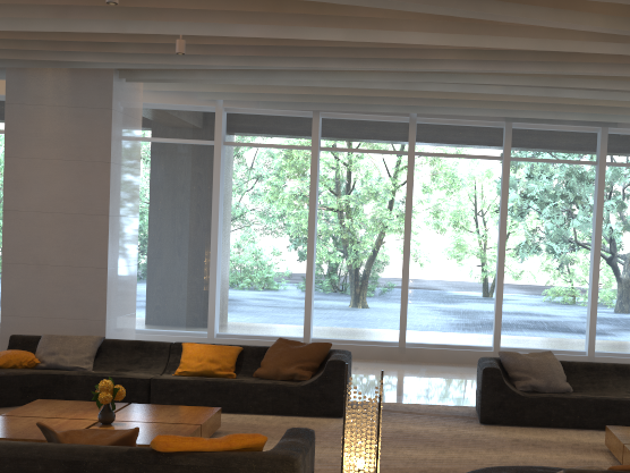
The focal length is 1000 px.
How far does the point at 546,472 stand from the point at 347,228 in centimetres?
860

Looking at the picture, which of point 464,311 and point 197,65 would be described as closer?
point 197,65

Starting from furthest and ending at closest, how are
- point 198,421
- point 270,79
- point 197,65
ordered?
point 270,79
point 197,65
point 198,421

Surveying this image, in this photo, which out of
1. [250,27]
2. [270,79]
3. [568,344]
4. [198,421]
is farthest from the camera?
[568,344]

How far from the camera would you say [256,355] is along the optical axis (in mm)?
10552

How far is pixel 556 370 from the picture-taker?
1005cm

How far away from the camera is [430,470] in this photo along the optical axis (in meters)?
7.70

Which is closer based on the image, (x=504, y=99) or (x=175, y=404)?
(x=175, y=404)

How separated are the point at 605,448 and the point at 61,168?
23.7 ft

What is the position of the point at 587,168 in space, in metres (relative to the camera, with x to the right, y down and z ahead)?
(3.95, -1.00, 14.35)

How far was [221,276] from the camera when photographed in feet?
49.0

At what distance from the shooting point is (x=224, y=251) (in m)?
14.9

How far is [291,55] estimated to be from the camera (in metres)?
10.5

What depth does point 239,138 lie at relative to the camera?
14.9 metres

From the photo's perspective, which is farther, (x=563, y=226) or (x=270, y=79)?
(x=563, y=226)

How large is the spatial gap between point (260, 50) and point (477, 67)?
226 centimetres

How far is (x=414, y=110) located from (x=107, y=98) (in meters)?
4.11

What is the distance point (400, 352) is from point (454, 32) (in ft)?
21.9

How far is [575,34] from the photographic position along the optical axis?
860 centimetres

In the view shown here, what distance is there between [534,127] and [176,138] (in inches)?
203

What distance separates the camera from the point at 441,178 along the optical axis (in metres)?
14.6

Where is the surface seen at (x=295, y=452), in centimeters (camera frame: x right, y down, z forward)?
(-11, 122, 568)

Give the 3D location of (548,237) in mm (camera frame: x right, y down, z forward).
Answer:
(3404, 6, 14416)
